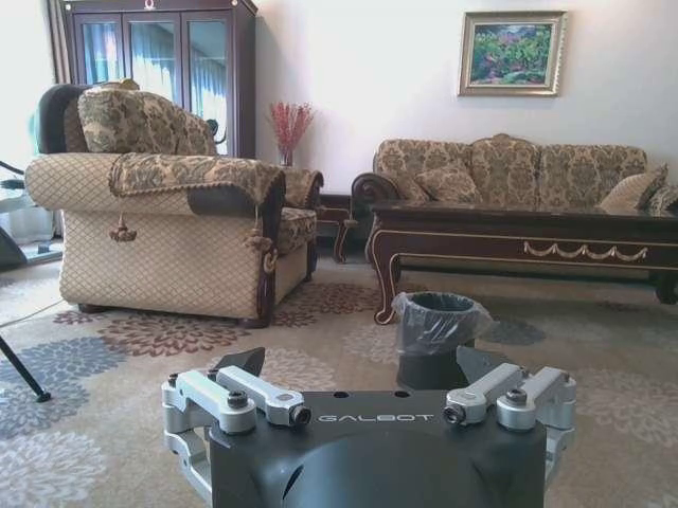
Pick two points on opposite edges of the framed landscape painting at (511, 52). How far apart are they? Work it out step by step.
True span ≈ 78.8 cm
Edge pixels: (462, 52), (562, 54)
Span in pixels = sqrt((562 - 462)^2 + (54 - 52)^2) = 100 px
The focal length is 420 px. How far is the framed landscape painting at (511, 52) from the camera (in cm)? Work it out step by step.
Distance = focal length * true span / span in pixels = 420 * 78.8 / 100 = 331.0 cm
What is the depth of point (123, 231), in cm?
150.3
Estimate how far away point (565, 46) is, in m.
3.363
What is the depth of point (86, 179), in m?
1.507
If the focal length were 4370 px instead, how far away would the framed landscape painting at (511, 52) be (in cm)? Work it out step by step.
Distance = focal length * true span / span in pixels = 4370 * 78.8 / 100 = 3443.6 cm
